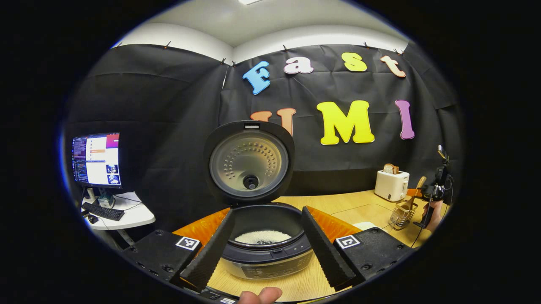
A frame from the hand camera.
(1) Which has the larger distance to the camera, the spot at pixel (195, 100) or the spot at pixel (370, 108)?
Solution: The spot at pixel (195, 100)
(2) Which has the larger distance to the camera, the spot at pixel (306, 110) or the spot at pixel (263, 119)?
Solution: The spot at pixel (263, 119)
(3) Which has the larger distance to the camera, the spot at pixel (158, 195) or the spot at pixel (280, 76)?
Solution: The spot at pixel (280, 76)
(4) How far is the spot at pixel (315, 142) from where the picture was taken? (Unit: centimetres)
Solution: About 72.9 cm
